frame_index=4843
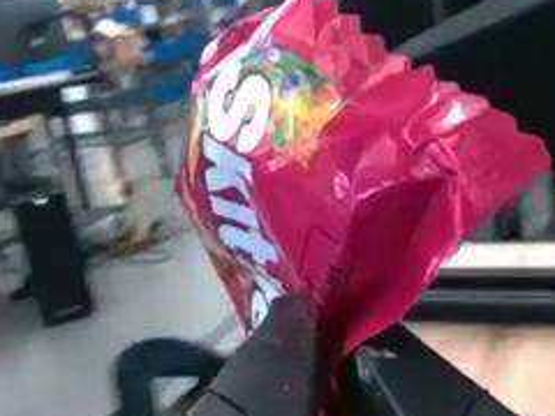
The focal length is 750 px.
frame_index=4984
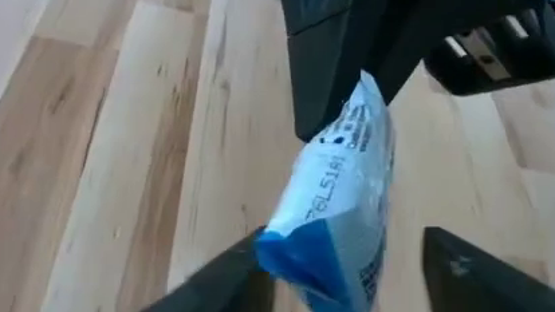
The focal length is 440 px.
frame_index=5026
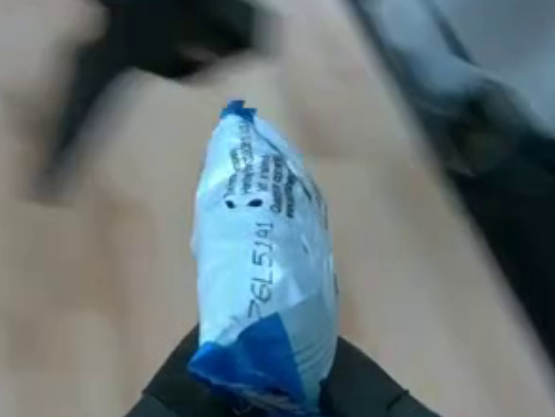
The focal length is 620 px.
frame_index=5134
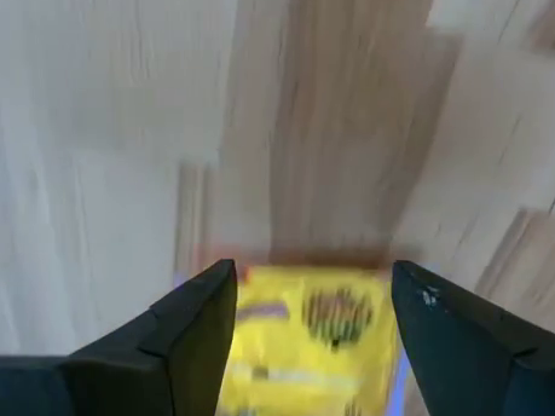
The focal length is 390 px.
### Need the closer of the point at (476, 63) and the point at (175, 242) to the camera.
point at (476, 63)

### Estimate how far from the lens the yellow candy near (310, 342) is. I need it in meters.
0.13

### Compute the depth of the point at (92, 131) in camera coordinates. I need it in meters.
0.11

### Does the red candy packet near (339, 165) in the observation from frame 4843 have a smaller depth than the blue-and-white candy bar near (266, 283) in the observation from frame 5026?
no

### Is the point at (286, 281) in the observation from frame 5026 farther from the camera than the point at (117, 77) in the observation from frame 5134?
no

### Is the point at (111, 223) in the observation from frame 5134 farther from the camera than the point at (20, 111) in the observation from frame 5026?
no

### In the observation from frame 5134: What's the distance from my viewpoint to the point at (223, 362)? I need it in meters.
0.09

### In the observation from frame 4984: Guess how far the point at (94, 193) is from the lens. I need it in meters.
0.20

